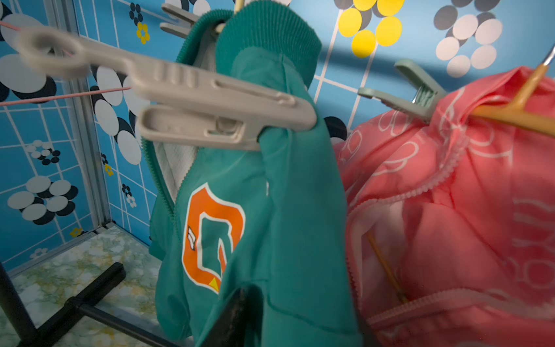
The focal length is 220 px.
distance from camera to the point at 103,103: 62.7 cm
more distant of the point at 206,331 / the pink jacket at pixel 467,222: the pink jacket at pixel 467,222
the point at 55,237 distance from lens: 70.9 cm
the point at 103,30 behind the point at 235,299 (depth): 46.2 cm
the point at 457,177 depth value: 12.7 cm
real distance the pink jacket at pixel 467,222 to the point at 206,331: 14.5 cm
